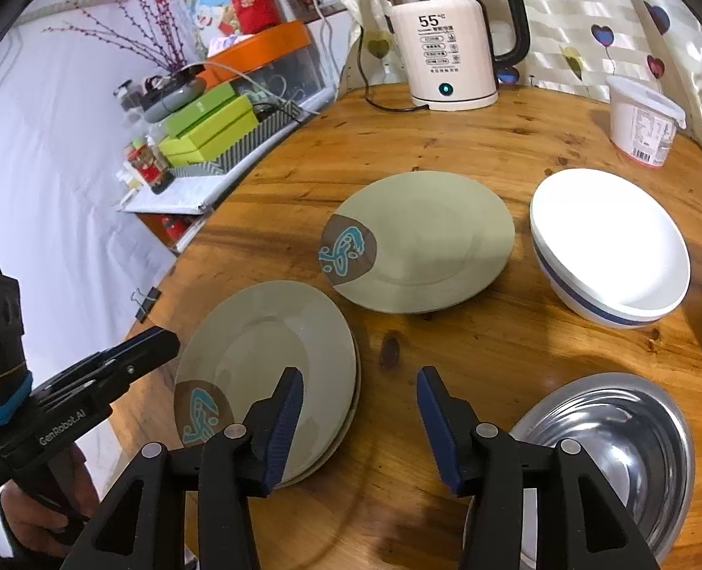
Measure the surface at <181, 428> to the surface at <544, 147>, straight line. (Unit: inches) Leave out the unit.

17.4

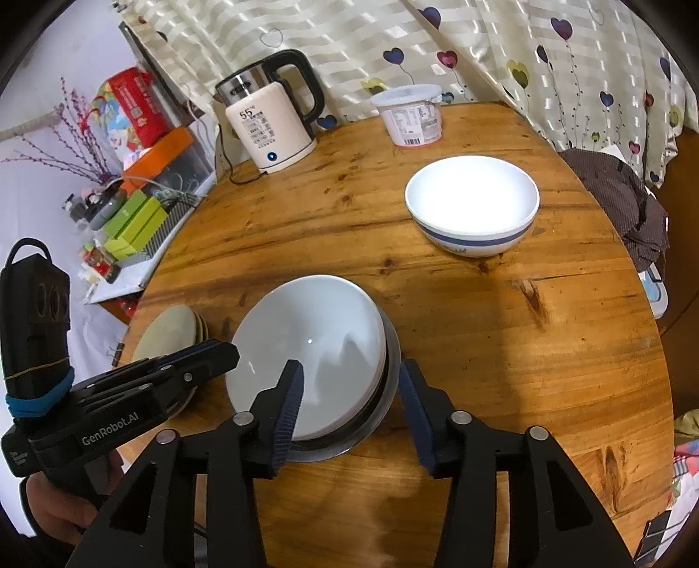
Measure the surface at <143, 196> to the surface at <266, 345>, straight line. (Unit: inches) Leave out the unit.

26.6

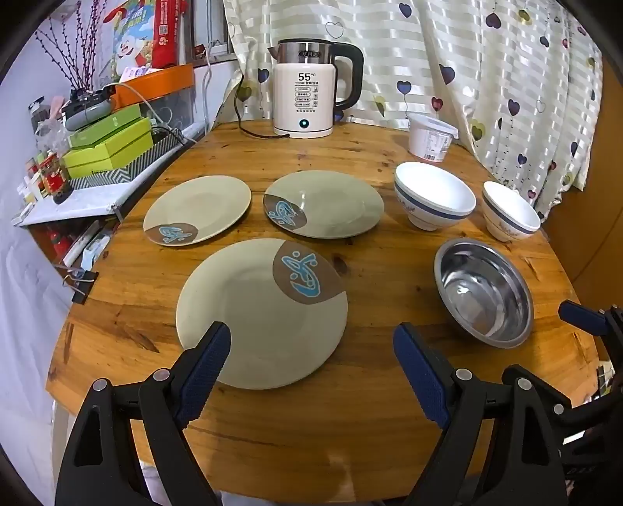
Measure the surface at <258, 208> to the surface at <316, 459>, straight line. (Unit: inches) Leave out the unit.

11.2

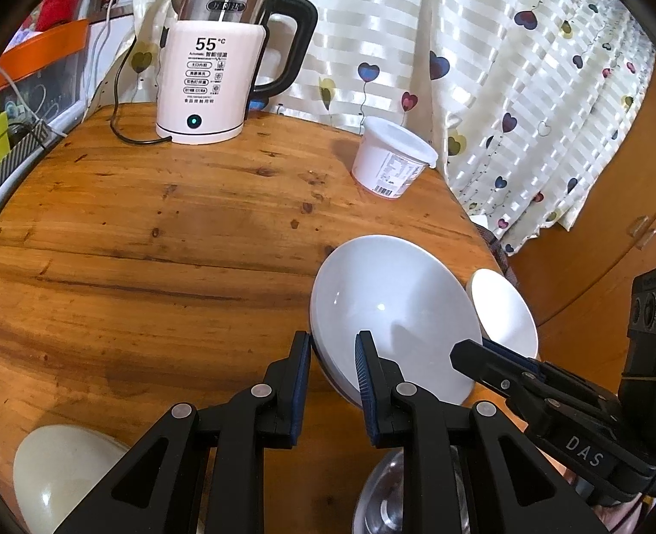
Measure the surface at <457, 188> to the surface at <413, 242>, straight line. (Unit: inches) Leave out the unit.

18.5

